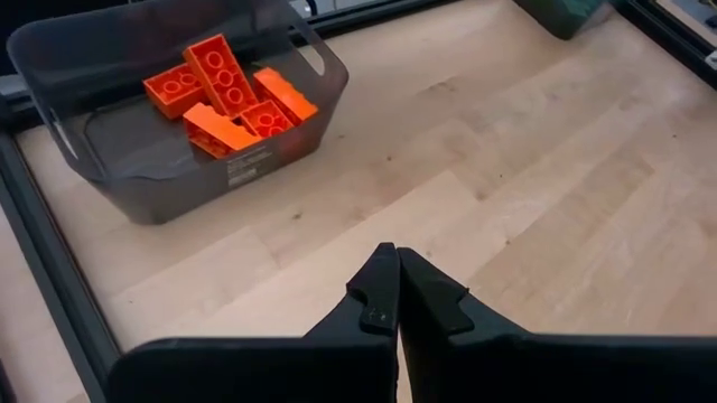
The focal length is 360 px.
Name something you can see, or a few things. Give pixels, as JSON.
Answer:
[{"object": "grey bin", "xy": [280, 67]}]

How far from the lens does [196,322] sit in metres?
0.254

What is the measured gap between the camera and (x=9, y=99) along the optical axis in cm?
28.7

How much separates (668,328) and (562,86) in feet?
1.037

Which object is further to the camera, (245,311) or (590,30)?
(590,30)

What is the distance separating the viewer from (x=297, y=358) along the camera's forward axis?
35mm

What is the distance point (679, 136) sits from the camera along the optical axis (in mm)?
499

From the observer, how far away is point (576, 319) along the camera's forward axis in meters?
0.325

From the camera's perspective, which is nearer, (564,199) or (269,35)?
(269,35)

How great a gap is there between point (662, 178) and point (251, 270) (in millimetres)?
497

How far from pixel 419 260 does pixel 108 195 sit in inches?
9.10

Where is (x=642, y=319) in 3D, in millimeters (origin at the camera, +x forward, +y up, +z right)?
(342, -109, 268)

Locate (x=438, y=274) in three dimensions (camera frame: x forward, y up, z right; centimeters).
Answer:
(8.5, -1.6, 1.8)

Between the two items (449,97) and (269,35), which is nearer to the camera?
(269,35)

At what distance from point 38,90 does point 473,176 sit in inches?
14.85

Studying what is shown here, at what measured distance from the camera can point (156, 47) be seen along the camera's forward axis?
30.5 cm

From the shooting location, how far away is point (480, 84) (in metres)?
0.451

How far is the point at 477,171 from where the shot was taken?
1.250 ft
